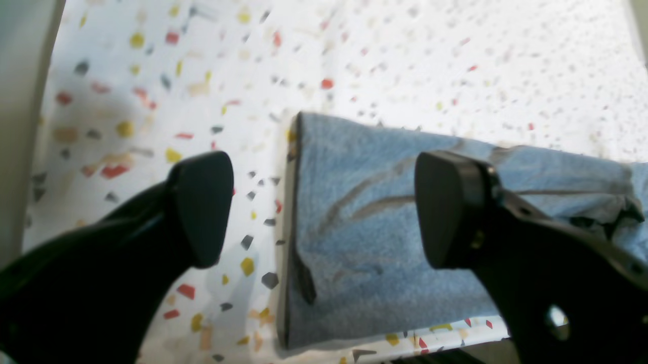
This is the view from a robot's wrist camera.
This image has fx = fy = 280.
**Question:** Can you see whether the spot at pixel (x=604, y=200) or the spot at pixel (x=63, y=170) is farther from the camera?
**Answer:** Farther: the spot at pixel (x=604, y=200)

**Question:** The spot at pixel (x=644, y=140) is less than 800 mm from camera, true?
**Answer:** Yes

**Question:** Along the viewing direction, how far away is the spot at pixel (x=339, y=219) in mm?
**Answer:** Maybe 254 mm.

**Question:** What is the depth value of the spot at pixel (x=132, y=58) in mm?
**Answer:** About 217 mm.

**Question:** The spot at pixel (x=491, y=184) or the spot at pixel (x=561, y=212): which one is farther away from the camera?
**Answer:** the spot at pixel (x=561, y=212)

